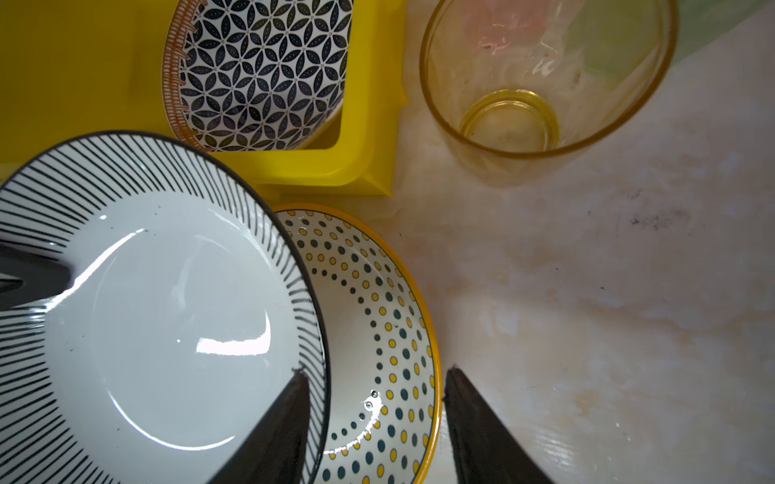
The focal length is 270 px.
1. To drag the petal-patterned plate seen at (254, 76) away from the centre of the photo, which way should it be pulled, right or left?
left
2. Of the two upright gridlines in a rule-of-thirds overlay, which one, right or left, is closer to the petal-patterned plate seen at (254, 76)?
left
